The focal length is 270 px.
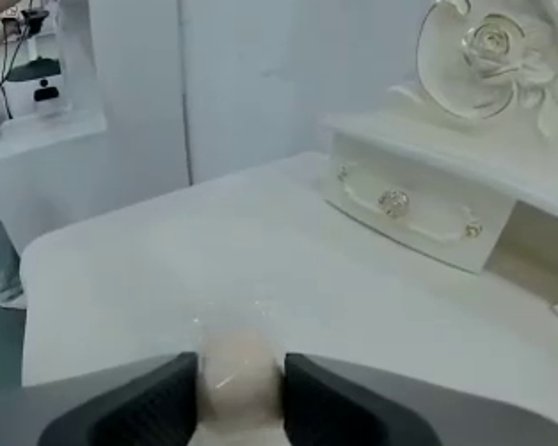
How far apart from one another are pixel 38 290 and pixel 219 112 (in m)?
0.590

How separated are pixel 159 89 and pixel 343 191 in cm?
66.1

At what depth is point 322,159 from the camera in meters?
0.430

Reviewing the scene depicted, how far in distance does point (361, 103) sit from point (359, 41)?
91mm

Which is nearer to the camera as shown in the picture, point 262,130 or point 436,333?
point 436,333

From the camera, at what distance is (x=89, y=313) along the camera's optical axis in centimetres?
14.7

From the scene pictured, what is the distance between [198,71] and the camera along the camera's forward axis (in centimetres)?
63.9

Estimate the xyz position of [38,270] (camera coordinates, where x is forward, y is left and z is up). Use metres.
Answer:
(0.169, 0.199, -0.042)

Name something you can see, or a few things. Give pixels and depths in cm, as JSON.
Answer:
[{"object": "pale egg-shaped sponge", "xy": [240, 374], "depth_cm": 9.7}]

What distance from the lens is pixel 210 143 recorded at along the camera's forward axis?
2.356 ft

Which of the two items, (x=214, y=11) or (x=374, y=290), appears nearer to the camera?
(x=374, y=290)

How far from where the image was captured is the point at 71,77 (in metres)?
0.919

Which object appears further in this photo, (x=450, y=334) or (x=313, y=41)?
(x=313, y=41)

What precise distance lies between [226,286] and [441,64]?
0.312 m

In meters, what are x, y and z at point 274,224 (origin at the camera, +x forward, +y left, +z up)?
(0.257, 0.004, -0.002)

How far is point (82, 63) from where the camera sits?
92.3 centimetres

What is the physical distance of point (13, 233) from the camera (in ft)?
1.685

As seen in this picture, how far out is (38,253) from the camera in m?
0.187
